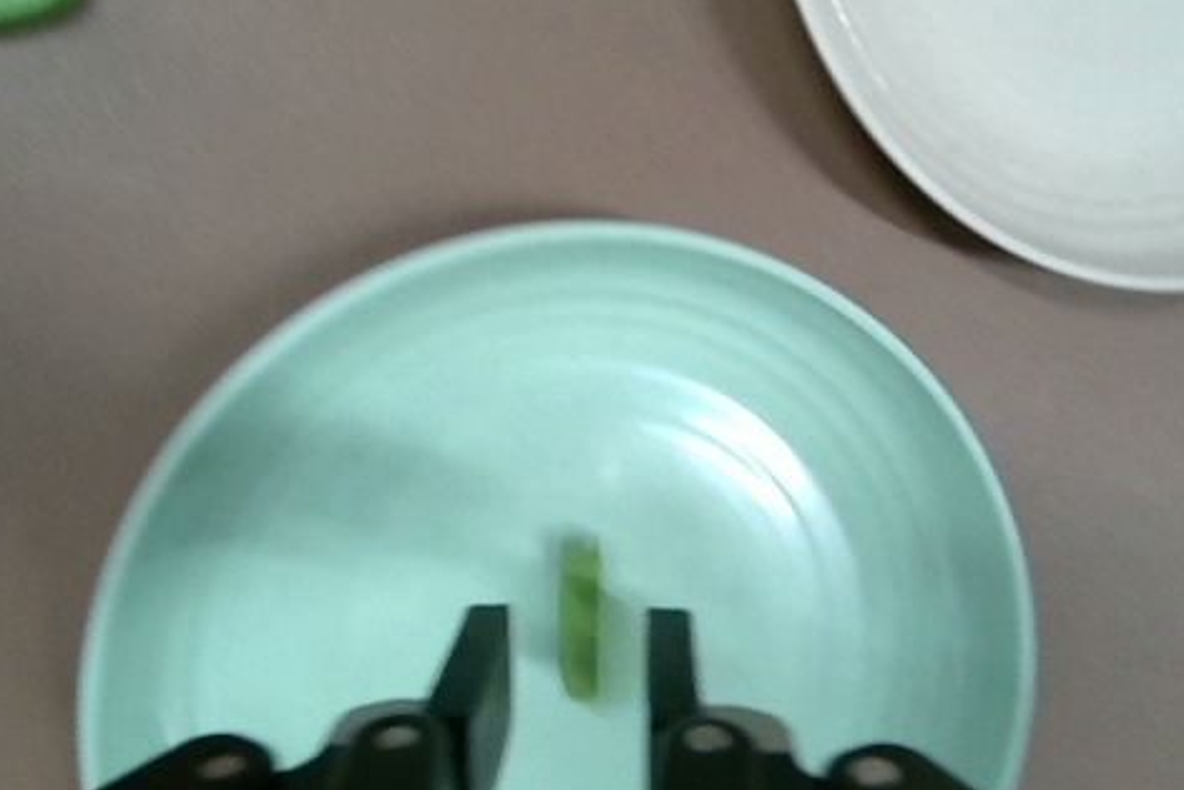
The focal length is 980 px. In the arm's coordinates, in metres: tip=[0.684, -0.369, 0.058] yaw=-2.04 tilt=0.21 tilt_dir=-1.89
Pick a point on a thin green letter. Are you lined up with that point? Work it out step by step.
Thin green letter: pixel (576, 612)
Spot straight below the gripper: (541, 586)
Gap right in the image ≈ 0.006 m
Gap up in the image ≈ -0.004 m
Image right, in the arm's axes = (cos(yaw), sin(yaw)) = (cos(-2.04), sin(-2.04)) = (-0.452, -0.892)
Image up, in the arm's axes = (-sin(yaw), cos(yaw)) = (0.892, -0.452)
Move = gap right × image right + gap up × image up = 0.006 × (-0.452, -0.892) + (-0.004) × (0.892, -0.452) = (-0.006, -0.004) m
Goal = tip + move = (0.684, -0.369) + (-0.006, -0.004) = (0.678, -0.373) m
Length of the move = √((-0.006)² + (-0.004)²) = 0.007 m
Lined up (within 0.02 m)? 0.007 < 0.02, so yes
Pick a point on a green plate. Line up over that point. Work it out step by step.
Green plate: pixel (328, 441)
Spot straight below the gripper: (541, 586)
Gap right in the image ≈ -0.044 m
Gap up in the image ≈ 0.037 m
Image right, in the arm's axes = (cos(yaw), sin(yaw)) = (cos(-2.04), sin(-2.04)) = (-0.452, -0.892)
Image up, in the arm's axes = (-sin(yaw), cos(yaw)) = (0.892, -0.452)
Move = gap right × image right + gap up × image up = -0.044 × (-0.452, -0.892) + 0.037 × (0.892, -0.452) = (0.053, 0.023) m
Goal = tip + move = (0.684, -0.369) + (0.053, 0.023) = (0.737, -0.346) m
Length of the move = √(0.053² + 0.023²) = 0.058 m
Lined up to begin with (within 0.02 m)? 0.058 ≥ 0.02, so no
